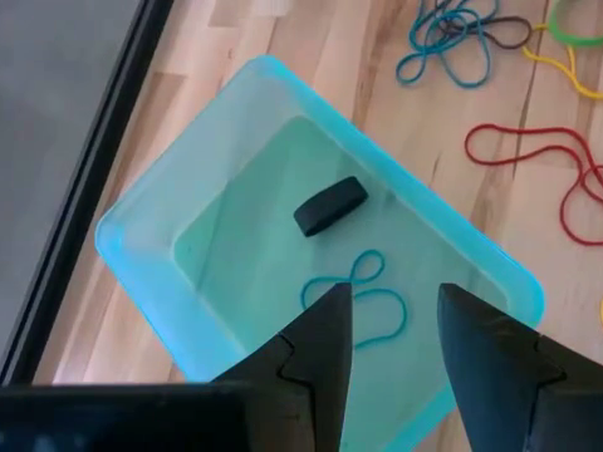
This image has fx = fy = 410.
**tool tip to the bin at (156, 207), distance please
In cm, please. Reply in plain English.**
The gap from the gripper tips to the bin is around 27.1 centimeters.

